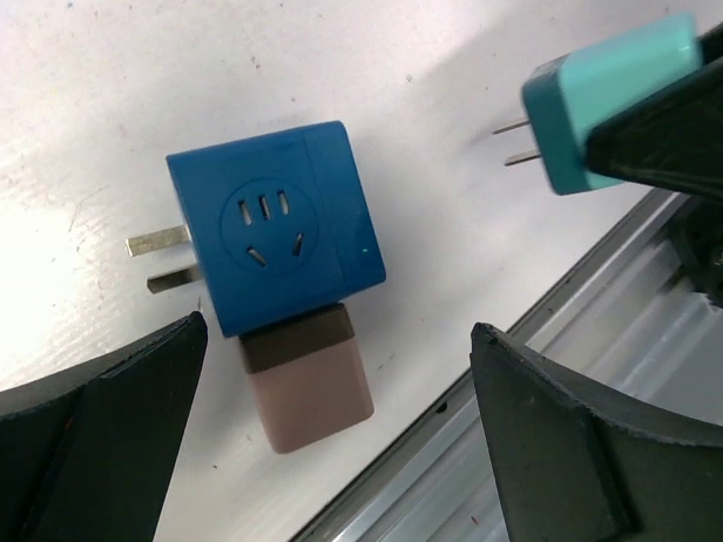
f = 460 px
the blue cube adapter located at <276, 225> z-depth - 6 in
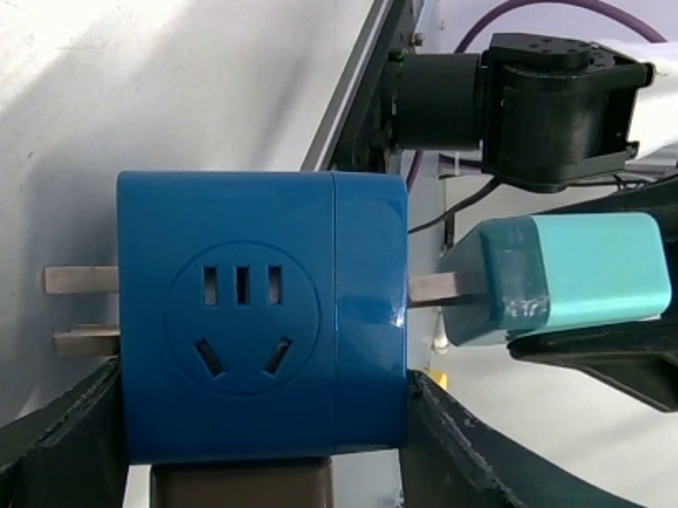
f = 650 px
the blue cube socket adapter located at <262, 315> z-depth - 5 in
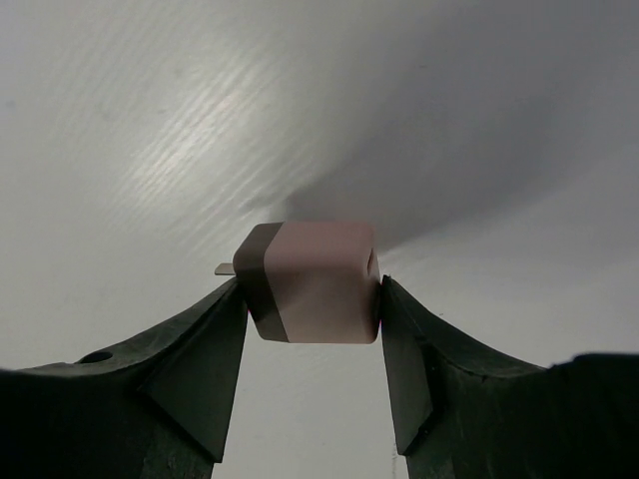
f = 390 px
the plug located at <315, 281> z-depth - 5 in
